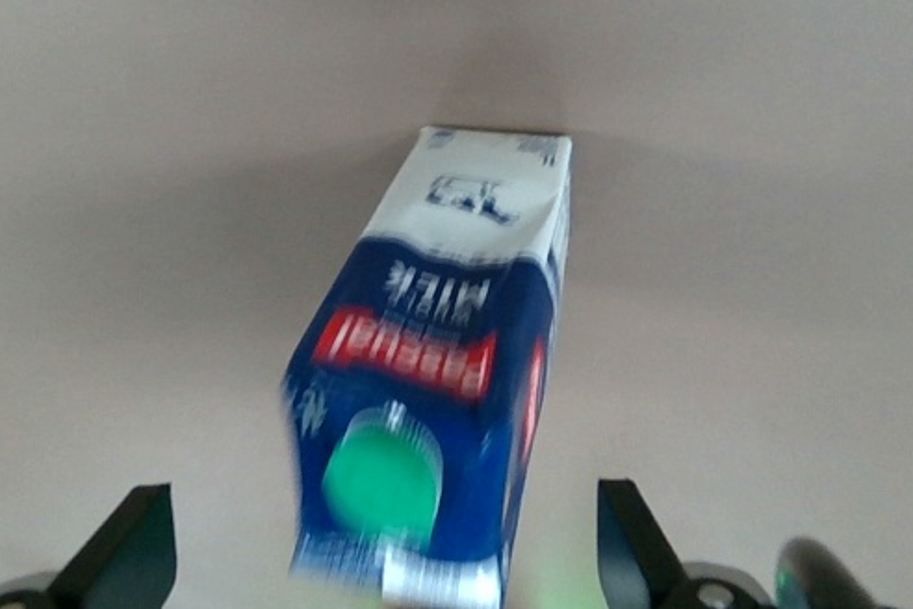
the green cap observed depth: 19.4 cm.
width of the green cap: 3.1 cm.
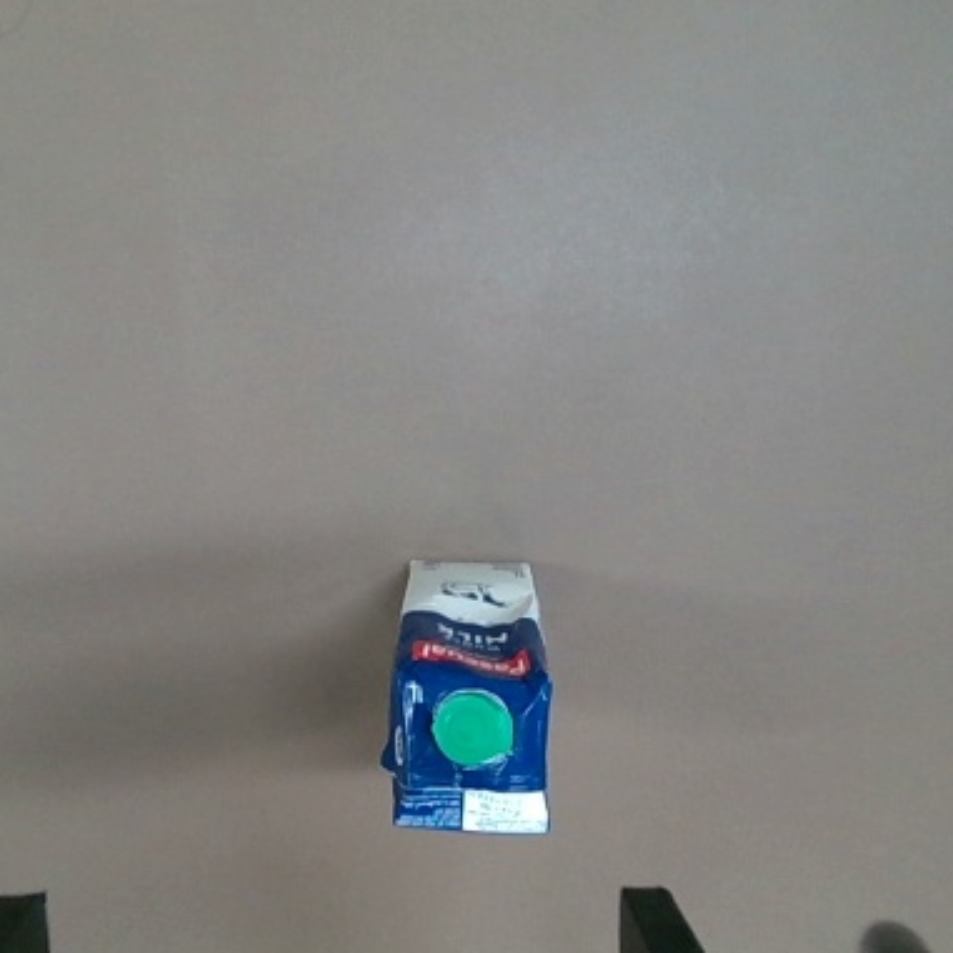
the green cap observed depth: 43.4 cm.
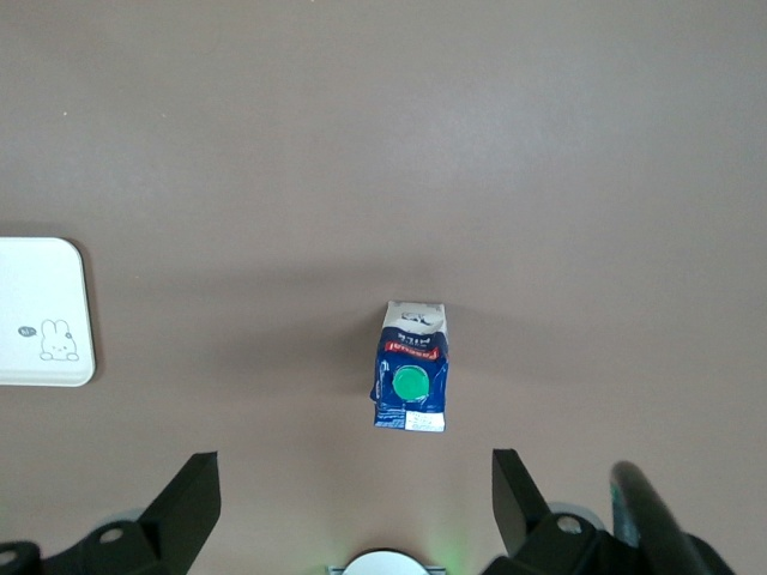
the white tray observed depth: 67.3 cm.
